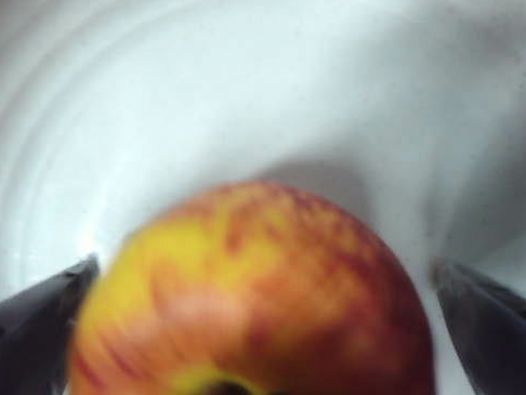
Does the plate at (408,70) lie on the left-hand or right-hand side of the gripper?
right

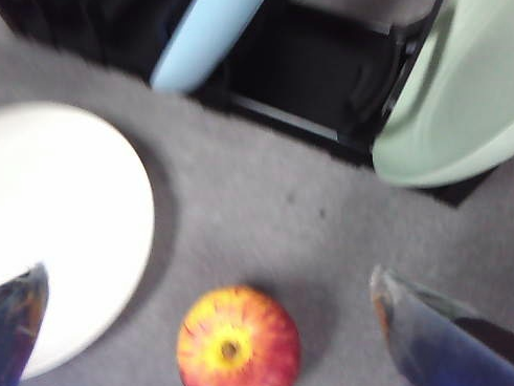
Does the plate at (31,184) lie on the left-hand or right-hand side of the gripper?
left

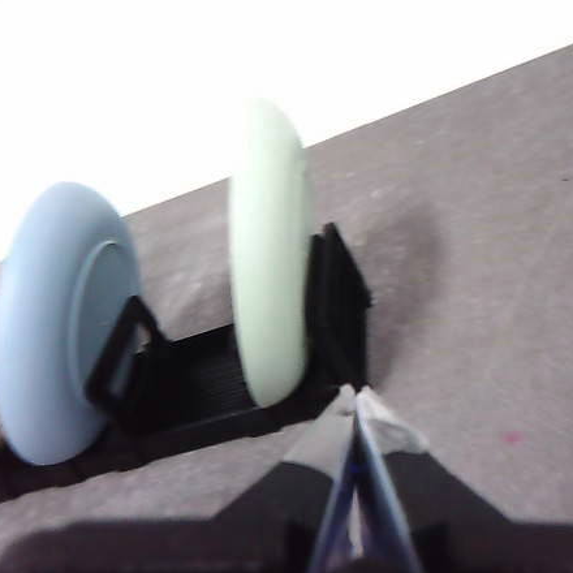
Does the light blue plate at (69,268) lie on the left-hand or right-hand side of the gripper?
left

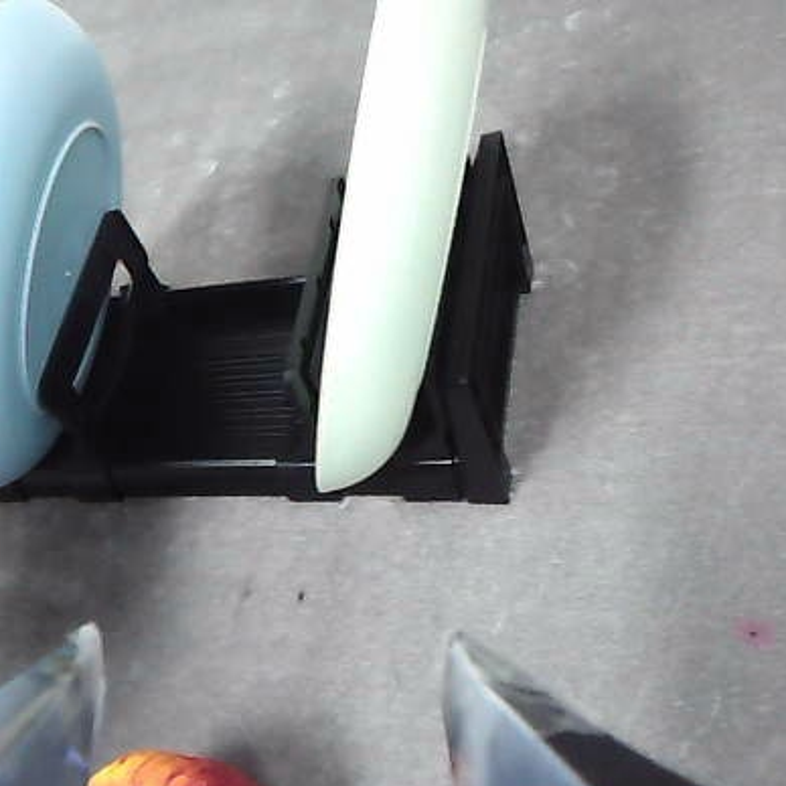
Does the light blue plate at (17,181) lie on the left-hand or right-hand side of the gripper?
left

